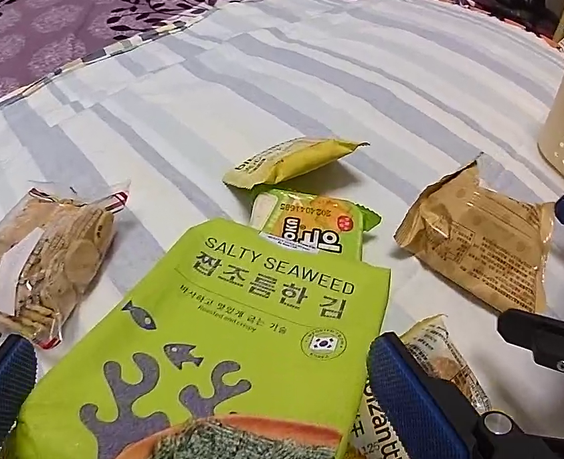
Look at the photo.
* **point x=125, y=384 distance from lens:** 104 mm
* **point x=14, y=0 distance from lens:** 604 mm
* **point x=472, y=105 distance from lens:** 319 mm
* **point x=284, y=107 distance from lens:** 308 mm
* **point x=307, y=393 distance from lens:** 113 mm
* **point x=126, y=405 distance from lens:** 98 mm
* **point x=544, y=151 distance from viewpoint:** 283 mm
* **point x=472, y=105 → point x=544, y=151 length:** 75 mm
